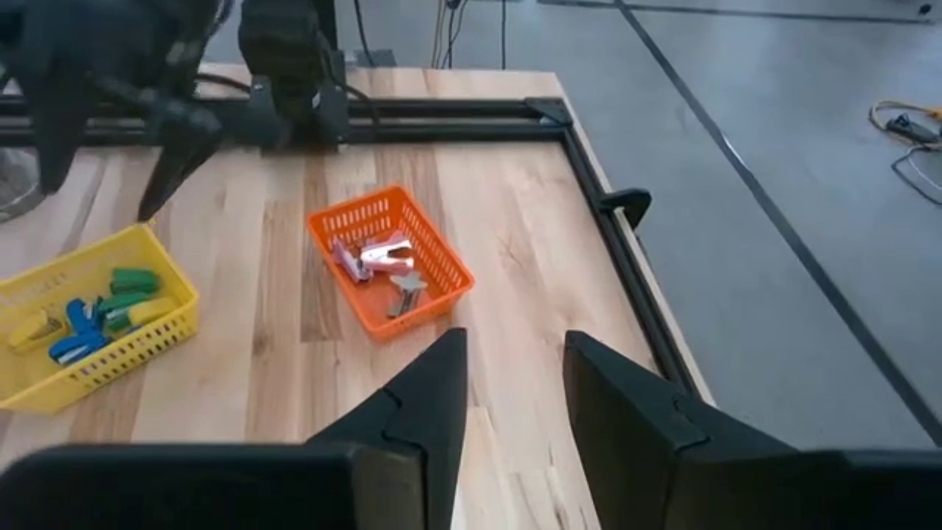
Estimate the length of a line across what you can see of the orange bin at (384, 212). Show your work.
Real size ≈ 11.7 cm
Opposite edges: (340, 285), (436, 230)
Apparent size = sqrt((436 - 340)^2 + (285 - 230)^2) = 111 px
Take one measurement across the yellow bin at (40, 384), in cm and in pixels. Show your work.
Real size ≈ 11.9 cm
Opposite edges: (59, 258), (111, 380)
Apparent size = sqrt((111 - 59)^2 + (380 - 258)^2) = 133 px
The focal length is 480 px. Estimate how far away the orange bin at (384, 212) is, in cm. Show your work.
Depth = focal length * real size / apparent size = 480 * 11.7 / 111 = 50.6 cm
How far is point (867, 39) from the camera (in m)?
3.26
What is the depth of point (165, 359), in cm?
43.1
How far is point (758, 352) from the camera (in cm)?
157.6
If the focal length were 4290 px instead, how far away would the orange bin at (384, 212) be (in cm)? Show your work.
Depth = focal length * real size / apparent size = 4290 * 11.7 / 111 = 452.2 cm
